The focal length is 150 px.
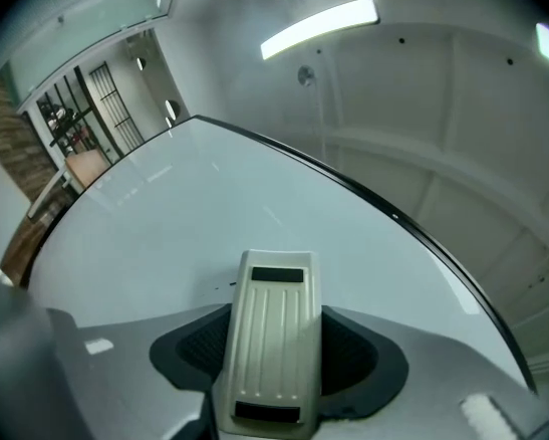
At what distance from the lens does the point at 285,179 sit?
0.608 feet

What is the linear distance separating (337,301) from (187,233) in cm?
15.3

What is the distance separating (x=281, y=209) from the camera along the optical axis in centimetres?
15.7

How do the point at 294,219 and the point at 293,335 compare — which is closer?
the point at 293,335

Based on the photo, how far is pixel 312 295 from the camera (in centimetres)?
8.0

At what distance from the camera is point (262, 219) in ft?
0.49

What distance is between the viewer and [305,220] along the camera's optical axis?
148mm

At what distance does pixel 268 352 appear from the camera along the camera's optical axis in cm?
6.2

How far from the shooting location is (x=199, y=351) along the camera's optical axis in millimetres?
51

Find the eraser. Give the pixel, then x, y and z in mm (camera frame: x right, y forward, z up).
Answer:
(269,349), at (-3, 62, -66)

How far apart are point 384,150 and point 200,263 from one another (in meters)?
1.10

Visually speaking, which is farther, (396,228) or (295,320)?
(396,228)

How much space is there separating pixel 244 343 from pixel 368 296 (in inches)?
4.00

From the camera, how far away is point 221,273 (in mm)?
118

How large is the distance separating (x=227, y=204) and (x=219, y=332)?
125mm

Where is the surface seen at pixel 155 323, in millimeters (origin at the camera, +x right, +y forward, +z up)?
(-108, 97, -91)

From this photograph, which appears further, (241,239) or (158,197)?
(158,197)

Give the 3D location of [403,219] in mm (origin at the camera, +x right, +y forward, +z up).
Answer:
(155, 148, 3)
